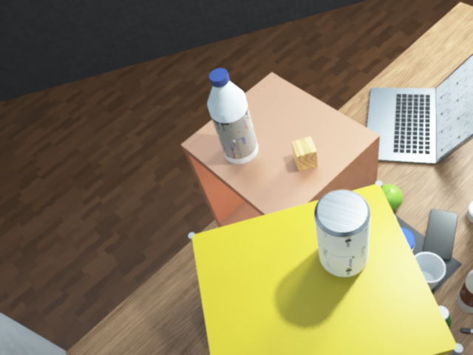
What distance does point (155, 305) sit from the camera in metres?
1.39

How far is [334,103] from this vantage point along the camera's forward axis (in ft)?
9.43

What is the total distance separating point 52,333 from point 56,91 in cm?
185.3

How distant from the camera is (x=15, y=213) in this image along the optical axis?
2.86 meters

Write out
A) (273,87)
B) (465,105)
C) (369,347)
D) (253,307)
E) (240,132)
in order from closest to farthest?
1. (369,347)
2. (253,307)
3. (240,132)
4. (273,87)
5. (465,105)

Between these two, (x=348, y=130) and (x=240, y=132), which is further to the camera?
(x=348, y=130)

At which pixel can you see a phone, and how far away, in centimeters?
(440, 234), 133.6 centimeters

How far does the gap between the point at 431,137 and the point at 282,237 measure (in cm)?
103.4

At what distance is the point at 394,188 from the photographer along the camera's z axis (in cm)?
137.6

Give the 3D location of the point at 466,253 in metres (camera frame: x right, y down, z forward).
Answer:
(0.635, 0.209, 1.299)

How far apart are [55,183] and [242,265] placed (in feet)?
8.33

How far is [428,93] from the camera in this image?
5.376 feet

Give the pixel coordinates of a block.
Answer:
[304, 154]

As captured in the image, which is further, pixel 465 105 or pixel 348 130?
pixel 465 105

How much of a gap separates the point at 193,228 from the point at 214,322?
1924mm

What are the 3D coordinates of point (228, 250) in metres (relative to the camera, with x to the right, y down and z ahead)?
(-0.013, 0.108, 0.697)

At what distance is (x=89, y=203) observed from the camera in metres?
2.79

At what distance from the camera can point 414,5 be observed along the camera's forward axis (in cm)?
325.0

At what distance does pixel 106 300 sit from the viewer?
94.53 inches
